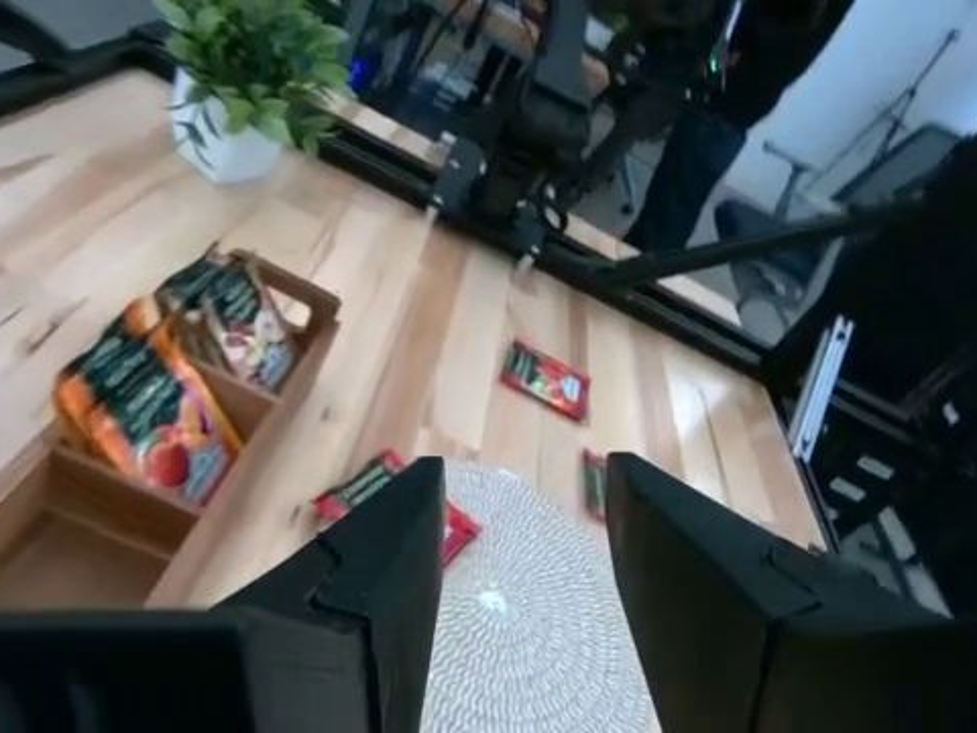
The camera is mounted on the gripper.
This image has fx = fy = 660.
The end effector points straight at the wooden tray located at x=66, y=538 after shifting 7.1 inches to the left and 4.1 inches down.
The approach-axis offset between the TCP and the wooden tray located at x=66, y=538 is 5.5 inches.
